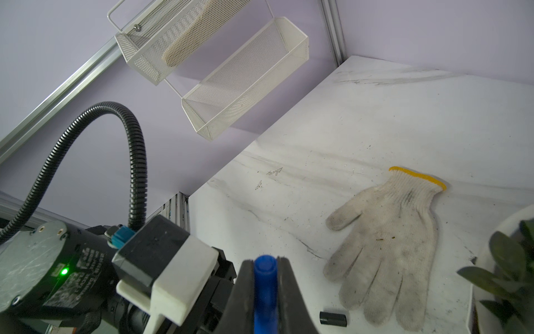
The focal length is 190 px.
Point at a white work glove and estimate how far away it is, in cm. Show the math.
Location: (390, 242)
Endpoints: (367, 319), (392, 167)
Size in the image = √((392 - 367)² + (319 - 167)²) = 154 px
True size ≈ 22.0 cm
Distance = focal length · true size / size in the image = 190 · 22.0 / 154 = 27.1 cm
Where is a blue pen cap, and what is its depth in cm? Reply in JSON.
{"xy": [266, 268], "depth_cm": 8.5}
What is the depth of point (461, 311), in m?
0.211
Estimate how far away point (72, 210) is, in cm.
58.3
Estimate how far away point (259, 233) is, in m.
0.410
